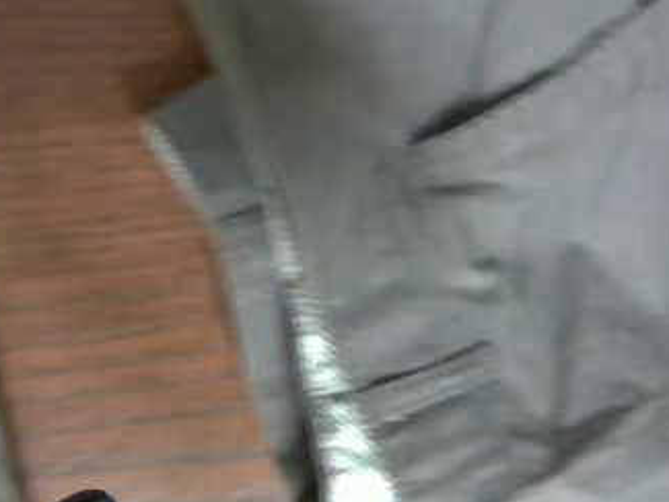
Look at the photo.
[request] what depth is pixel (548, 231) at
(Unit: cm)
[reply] In camera coordinates, pixel (548, 231) has a depth of 26.1 centimetres.
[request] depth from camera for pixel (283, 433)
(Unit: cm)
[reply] The depth of pixel (283, 433) is 24.1 centimetres.
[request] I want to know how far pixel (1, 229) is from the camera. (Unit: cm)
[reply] Looking through the camera, pixel (1, 229) is about 23.3 centimetres away.
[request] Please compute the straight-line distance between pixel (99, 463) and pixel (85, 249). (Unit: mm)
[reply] From pixel (99, 463) to pixel (85, 249) it is 71 millimetres.
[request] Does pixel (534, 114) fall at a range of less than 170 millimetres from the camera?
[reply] no
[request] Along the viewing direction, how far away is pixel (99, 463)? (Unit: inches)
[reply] From the lens, pixel (99, 463) is about 9.1 inches away.
